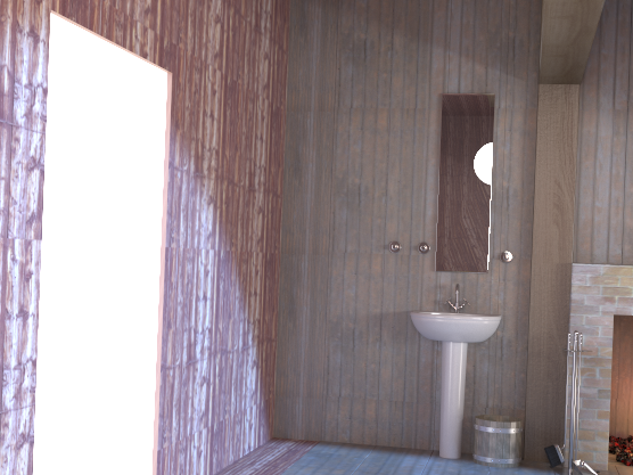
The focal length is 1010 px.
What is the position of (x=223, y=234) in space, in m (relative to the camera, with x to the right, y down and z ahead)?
(-0.54, -0.02, 5.82)

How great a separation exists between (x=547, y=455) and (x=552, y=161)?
1912 mm

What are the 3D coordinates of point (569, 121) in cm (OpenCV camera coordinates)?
(164, -75, 663)

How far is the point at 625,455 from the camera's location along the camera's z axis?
681 cm

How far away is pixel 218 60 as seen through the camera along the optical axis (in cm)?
562

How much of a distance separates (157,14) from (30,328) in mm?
1791

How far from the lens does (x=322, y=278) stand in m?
7.03

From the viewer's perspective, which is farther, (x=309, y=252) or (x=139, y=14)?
(x=309, y=252)

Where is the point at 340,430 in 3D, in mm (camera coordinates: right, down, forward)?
(168, 1332, 6970)

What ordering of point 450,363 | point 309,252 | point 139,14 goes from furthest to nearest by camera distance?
1. point 309,252
2. point 450,363
3. point 139,14

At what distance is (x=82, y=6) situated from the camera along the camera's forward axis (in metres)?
3.97

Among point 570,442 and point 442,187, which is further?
point 442,187

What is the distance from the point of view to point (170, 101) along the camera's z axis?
4943 millimetres

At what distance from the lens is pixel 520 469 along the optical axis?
631cm

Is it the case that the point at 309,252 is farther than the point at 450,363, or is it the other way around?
the point at 309,252

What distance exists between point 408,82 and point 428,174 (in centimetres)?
65

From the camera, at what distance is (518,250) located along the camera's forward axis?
677 centimetres

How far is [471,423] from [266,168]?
7.19ft

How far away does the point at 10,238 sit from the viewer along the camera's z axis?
3484mm

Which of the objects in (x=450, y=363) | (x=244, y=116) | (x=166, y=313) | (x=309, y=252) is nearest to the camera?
(x=166, y=313)

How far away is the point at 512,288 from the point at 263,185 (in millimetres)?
1795

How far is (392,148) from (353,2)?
105cm

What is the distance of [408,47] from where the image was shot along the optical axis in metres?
6.95
